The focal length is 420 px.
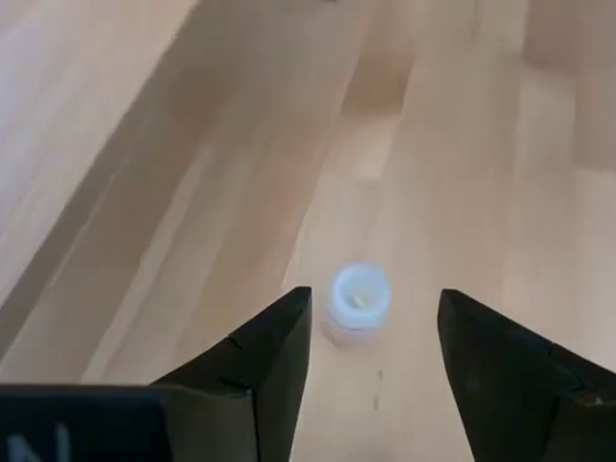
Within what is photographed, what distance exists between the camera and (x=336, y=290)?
8.07 inches

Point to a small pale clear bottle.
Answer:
(358, 298)

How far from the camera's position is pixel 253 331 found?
0.079m

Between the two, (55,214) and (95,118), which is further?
(95,118)

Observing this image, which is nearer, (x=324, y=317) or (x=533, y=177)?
(x=324, y=317)

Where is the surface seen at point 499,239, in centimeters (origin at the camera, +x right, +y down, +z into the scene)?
(13.6, 0.6, 28.4)

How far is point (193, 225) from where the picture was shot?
0.294 meters

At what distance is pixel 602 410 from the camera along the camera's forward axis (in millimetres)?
45

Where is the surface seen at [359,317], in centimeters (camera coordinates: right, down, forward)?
(2.6, 4.3, 20.4)

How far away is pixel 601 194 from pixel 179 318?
0.316 meters

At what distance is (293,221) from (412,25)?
0.238m

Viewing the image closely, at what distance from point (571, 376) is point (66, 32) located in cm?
46.1

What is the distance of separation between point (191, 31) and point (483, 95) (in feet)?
0.875

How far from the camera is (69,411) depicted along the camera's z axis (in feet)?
0.118

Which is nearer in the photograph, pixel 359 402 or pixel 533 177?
pixel 359 402

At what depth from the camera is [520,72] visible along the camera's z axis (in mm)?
358

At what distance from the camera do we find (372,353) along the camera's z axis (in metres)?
0.250

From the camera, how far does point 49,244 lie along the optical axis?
0.946 feet
